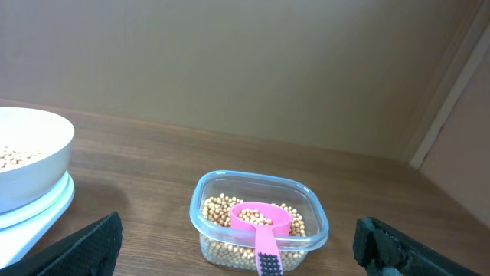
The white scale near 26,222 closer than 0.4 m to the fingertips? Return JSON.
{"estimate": true}
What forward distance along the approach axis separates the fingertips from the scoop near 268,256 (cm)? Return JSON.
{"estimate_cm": 7.7}
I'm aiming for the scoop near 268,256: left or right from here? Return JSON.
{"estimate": "right"}
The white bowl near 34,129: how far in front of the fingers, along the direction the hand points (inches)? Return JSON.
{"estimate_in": 9.4}
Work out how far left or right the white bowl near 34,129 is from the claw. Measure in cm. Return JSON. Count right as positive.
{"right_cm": -28.9}
